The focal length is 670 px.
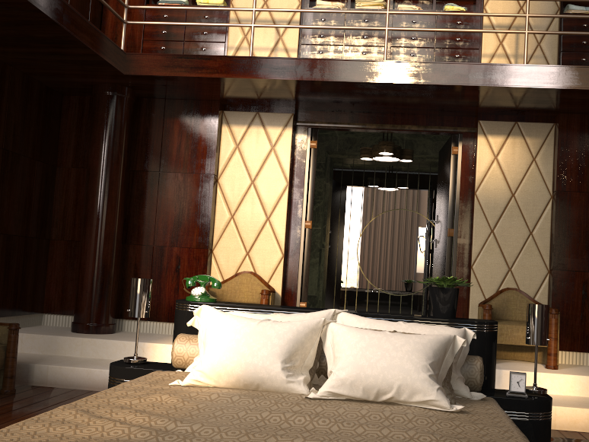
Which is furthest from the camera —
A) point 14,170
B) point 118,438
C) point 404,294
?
point 404,294

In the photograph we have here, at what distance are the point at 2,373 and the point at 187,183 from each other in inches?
80.7

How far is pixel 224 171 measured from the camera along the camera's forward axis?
562cm

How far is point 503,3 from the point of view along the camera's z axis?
539 centimetres

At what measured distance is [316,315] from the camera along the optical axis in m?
2.97

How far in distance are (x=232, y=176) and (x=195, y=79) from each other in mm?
924

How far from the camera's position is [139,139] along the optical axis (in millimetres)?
5643

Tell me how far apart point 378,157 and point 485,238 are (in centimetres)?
142

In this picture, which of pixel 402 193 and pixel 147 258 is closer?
pixel 147 258

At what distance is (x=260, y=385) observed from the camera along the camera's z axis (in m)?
2.45

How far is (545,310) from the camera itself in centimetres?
290

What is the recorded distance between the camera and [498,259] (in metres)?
5.22

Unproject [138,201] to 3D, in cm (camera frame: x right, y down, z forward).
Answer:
(-128, -16, 560)

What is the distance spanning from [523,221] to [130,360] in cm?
337

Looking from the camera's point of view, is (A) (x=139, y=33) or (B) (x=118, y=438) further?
(A) (x=139, y=33)

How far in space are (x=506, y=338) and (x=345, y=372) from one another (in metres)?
2.71

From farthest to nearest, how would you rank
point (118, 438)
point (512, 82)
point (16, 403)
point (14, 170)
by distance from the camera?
point (14, 170) > point (512, 82) > point (16, 403) > point (118, 438)

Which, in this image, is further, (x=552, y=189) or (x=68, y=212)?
(x=68, y=212)

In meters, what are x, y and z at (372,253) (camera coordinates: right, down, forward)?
(0.85, 0.35, 7.28)

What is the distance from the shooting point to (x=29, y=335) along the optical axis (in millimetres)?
4948

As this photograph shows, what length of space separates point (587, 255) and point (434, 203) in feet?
7.70

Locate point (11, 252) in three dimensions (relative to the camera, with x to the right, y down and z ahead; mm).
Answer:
(-2105, 239, 5135)

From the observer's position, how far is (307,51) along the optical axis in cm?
566
